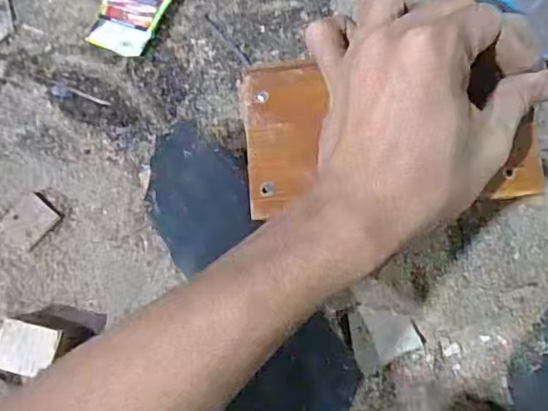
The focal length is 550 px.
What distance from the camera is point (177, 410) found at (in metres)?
0.202

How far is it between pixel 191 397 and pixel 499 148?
0.165 meters

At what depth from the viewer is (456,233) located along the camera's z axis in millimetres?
451

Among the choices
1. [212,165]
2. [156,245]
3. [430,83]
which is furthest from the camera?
[156,245]

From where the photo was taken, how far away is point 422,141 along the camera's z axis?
22.5 cm

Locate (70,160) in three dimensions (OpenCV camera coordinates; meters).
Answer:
(-0.177, -0.040, 0.484)

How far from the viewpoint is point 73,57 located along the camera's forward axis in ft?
1.620

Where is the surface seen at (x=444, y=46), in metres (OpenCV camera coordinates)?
(0.069, -0.064, 0.215)

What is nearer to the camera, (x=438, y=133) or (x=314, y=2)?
(x=438, y=133)

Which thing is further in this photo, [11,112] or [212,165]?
[11,112]

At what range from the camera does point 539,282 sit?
0.442 metres

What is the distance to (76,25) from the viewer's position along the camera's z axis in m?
0.498

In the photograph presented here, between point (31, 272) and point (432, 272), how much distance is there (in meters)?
0.333

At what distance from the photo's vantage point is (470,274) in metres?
0.448

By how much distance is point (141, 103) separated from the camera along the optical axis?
482 millimetres

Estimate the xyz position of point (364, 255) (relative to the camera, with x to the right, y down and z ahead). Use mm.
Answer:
(37, 20, 226)

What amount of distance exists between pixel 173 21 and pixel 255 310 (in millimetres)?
353

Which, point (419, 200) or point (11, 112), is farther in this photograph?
point (11, 112)

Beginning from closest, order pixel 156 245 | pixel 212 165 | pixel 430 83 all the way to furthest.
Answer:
pixel 430 83 < pixel 212 165 < pixel 156 245

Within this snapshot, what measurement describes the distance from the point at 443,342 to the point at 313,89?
9.93 inches

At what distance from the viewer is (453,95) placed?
0.219m

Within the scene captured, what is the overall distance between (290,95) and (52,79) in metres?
0.293
